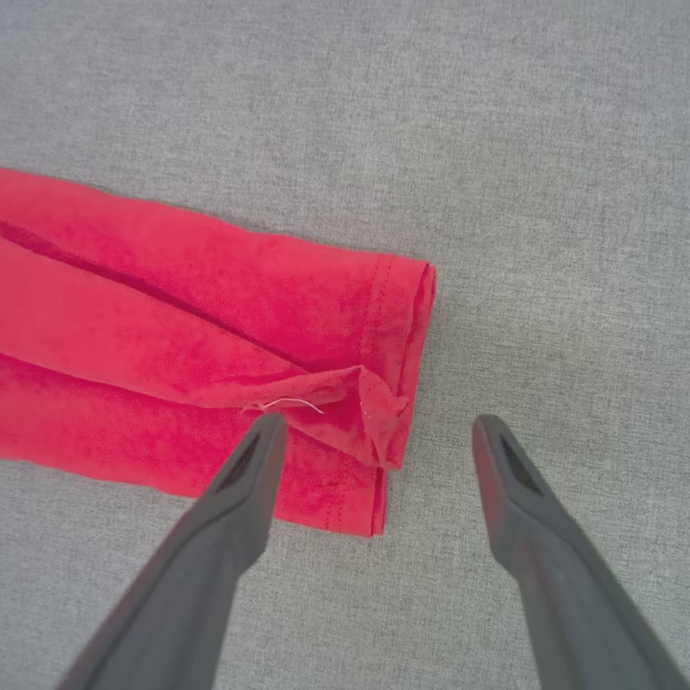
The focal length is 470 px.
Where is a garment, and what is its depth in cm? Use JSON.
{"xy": [24, 317], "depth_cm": 18.2}
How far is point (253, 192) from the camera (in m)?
0.199
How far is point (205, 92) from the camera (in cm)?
20.9
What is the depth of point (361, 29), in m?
0.208
